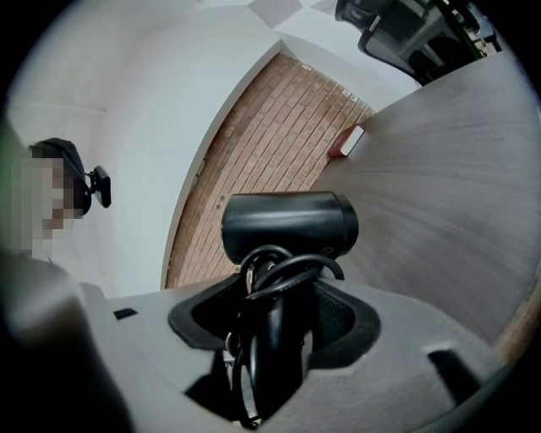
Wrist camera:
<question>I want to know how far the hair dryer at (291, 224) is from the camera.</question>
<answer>107 millimetres</answer>
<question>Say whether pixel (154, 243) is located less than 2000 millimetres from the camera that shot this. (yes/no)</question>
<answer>yes</answer>
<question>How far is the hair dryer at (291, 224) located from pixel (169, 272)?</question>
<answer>1657 millimetres</answer>
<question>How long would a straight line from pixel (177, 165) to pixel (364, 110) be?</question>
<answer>1245 millimetres</answer>
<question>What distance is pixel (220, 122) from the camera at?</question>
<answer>631 millimetres</answer>
